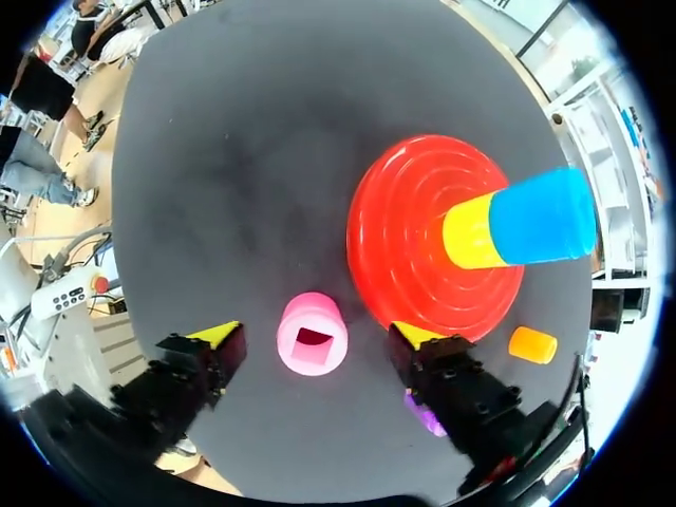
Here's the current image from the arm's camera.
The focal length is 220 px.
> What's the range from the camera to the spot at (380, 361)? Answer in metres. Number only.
0.152
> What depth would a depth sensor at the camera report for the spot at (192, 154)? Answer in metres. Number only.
0.157
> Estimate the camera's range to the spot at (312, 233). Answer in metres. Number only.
0.156
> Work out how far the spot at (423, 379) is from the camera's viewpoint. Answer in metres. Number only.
0.064
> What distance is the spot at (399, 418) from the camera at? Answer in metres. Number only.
0.148
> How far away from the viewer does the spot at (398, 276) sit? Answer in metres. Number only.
0.134
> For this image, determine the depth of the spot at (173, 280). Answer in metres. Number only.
0.149
